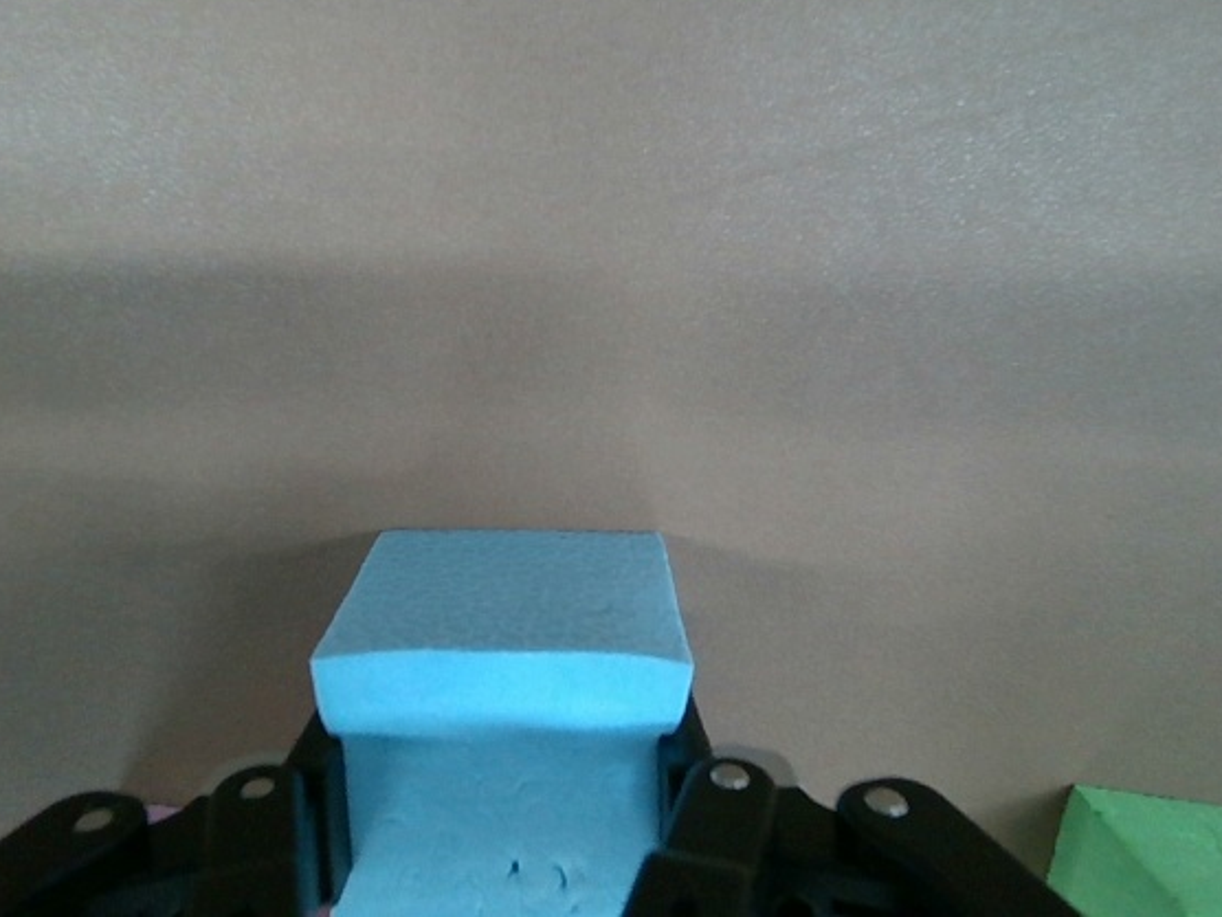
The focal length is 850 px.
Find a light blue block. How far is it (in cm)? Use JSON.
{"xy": [502, 674], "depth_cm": 12.2}
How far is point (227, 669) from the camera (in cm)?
18.7
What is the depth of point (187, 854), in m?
0.11
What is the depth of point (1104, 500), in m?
0.18
